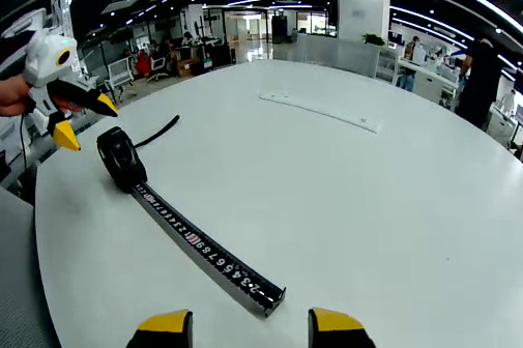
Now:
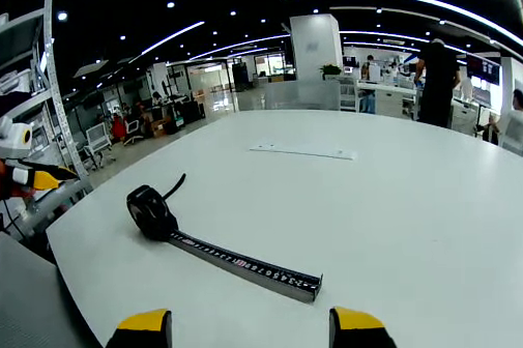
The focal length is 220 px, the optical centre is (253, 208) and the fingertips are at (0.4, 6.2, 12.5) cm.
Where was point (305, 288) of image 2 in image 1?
[259, 298]
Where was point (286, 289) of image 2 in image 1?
[235, 292]
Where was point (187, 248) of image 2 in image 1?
[147, 205]
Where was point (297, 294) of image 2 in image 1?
[248, 303]
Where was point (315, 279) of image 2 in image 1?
[276, 289]
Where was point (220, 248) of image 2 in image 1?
[178, 212]
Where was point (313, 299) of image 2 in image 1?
[266, 314]
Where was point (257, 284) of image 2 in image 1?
[204, 272]
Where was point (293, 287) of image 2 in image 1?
[244, 293]
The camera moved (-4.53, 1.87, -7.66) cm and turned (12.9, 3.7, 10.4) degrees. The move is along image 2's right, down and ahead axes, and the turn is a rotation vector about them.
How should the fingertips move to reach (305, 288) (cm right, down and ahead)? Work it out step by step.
Same point in image 1: (259, 298)
Lens distortion: small
Corrected for the turn = (259, 298) rotated by (-12.9, -3.7, -10.4) degrees = (268, 361)
Parallax in y = 361 - 288 = 73 px
Pixels from centre = 361 - 208 = 153 px
Depth = (focal length * move down - pixels from centre * move ahead) / parallax = (220 * 1.87 - 153 * (-7.66)) / 73 = (411.4 - (-1171.98)) / 73 = 1583.38 / 73 = 21.7 cm
Right of the camera: about 5.4 cm
Down from the camera: about 8.3 cm
Offset = (right, down, depth) - fingertips = (5.4, 8.3, 21.7) - (0.4, 6.2, 12.5) = (5.0, 2.1, 9.2) cm
If I closed now, would that point be between the fingertips? no
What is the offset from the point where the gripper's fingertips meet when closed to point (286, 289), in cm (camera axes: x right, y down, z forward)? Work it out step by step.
Same point in image 1: (235, 292)
Lens distortion: small
Corrected for the turn = (235, 292) rotated by (-12.9, -3.7, -10.4) degrees = (240, 359)
Parallax in y = 359 - 289 = 70 px
Pixels from centre = 359 - 208 = 151 px
Depth = (focal length * move down - pixels from centre * move ahead) / parallax = (220 * 1.87 - 151 * (-7.66)) / 70 = (411.4 - (-1156.66)) / 70 = 1568.06 / 70 = 22.4 cm
Right of the camera: about 3.5 cm
Down from the camera: about 8.7 cm
Offset = (right, down, depth) - fingertips = (3.5, 8.7, 22.4) - (0.4, 6.2, 12.5) = (3.1, 2.5, 9.9) cm
If I closed now, would that point be between the fingertips? no
